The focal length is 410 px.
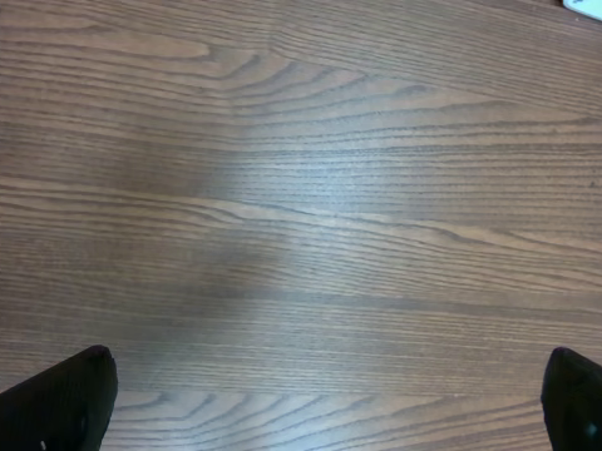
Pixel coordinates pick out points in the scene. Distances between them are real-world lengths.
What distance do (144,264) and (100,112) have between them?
0.124m

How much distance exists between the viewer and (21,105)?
0.315 meters

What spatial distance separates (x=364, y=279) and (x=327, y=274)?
33 millimetres

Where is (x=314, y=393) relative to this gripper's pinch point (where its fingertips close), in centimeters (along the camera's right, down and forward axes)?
(0.8, 11.6, 26.5)

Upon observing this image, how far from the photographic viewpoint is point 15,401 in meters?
0.072

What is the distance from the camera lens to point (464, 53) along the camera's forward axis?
0.360 m

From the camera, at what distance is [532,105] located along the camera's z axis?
0.373 metres

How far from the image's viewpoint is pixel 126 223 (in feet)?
1.082

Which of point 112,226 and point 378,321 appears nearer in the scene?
point 112,226

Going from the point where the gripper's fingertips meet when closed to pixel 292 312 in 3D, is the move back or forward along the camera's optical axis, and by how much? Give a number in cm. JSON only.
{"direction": "forward", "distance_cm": 25.7}

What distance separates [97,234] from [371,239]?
22.4 centimetres

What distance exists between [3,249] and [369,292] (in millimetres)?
293

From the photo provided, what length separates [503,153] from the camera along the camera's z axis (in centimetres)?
37.1

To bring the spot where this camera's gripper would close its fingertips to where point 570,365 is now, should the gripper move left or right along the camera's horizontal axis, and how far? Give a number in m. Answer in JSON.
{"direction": "right", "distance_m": 0.050}

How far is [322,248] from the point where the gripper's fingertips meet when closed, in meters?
0.258

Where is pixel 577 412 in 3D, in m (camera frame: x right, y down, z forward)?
(0.053, 0.036, 0.074)

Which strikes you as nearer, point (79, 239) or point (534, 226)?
point (79, 239)

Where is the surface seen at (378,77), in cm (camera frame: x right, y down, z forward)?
(6.7, -12.9, 35.1)

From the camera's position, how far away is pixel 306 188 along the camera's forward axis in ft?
1.140

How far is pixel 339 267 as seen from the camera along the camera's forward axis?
356 mm

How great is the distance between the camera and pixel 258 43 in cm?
33.5

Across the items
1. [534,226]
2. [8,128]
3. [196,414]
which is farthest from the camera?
[534,226]

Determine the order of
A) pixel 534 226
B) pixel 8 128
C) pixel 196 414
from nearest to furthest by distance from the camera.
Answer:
1. pixel 8 128
2. pixel 196 414
3. pixel 534 226

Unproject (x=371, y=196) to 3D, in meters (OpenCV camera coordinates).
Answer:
(0.063, -0.026, 0.356)

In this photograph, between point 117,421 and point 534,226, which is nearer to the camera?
point 117,421

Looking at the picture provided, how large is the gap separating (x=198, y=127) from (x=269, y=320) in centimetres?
17.0

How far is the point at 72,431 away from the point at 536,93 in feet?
1.406
